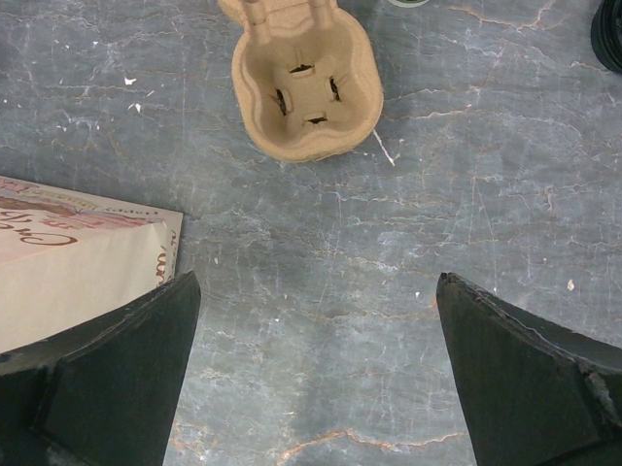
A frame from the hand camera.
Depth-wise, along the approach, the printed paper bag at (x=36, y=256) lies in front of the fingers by 26 mm.
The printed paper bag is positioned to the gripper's left.
